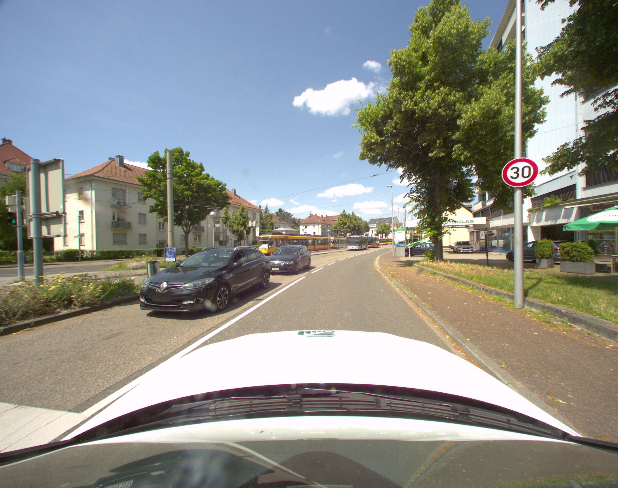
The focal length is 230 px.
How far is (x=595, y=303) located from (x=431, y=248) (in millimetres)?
9785

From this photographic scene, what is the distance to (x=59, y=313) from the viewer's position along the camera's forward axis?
4787mm

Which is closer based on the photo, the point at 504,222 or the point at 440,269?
the point at 440,269

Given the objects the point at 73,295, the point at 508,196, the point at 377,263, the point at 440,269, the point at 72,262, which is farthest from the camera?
the point at 72,262

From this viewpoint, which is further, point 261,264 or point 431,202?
point 431,202

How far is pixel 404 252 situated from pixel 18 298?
2549 cm

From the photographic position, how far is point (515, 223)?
22372 mm

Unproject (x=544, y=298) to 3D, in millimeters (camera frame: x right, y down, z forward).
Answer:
(4740, 1139, 4747)

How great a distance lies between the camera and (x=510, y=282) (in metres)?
6.51

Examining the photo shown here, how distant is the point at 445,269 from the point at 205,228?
4208 centimetres

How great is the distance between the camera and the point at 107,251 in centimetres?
2556

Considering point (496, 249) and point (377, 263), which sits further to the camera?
point (496, 249)

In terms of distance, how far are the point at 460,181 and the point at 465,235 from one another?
48.8m

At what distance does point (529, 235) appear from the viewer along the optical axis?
2068cm

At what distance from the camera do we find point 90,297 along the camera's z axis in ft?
17.8

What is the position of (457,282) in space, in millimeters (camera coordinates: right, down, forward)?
(4882, 1350, 7837)

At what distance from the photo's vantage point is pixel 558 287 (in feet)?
19.6

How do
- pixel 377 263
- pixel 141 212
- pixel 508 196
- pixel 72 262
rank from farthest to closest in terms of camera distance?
1. pixel 141 212
2. pixel 72 262
3. pixel 377 263
4. pixel 508 196

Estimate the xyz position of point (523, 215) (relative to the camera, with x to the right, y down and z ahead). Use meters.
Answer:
(18.79, -2.38, 20.65)

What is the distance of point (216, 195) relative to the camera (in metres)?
25.7

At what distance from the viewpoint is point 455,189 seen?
1494 centimetres

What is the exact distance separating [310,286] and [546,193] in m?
21.7

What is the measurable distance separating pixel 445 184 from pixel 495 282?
8.18 meters
